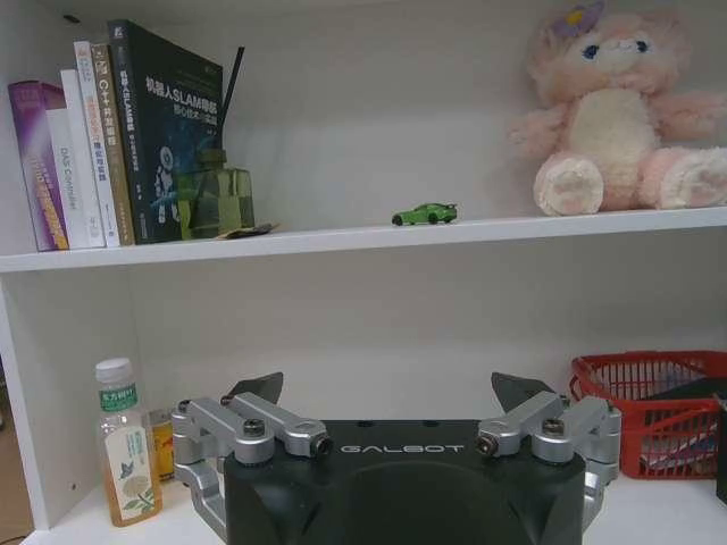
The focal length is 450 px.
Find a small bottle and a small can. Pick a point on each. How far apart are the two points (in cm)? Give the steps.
Small bottle: pixel (132, 487), depth ≈ 54.9 cm
Small can: pixel (160, 417), depth ≈ 65.7 cm
Gap in the image plane ≈ 5.6 cm
Depth gap = 65.7 - 54.9 = 10.8 cm
Total distance = sqrt(gap in the image plane^2 + depth gap^2) = sqrt(5.6^2 + 10.8^2) = 12.2 cm
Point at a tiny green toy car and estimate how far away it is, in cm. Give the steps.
Location: (433, 212)
Edge pixels: (394, 215), (456, 213)
Apparent size = sqrt((456 - 394)^2 + (215 - 213)^2) = 62 px
Actual size ≈ 7.7 cm
Depth = focal length * actual size / apparent size = 450 * 7.7 / 62 = 55.9 cm
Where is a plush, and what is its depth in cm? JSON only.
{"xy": [604, 70], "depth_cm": 54.5}
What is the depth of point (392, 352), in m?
0.738
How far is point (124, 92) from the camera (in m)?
0.518
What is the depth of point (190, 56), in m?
0.611
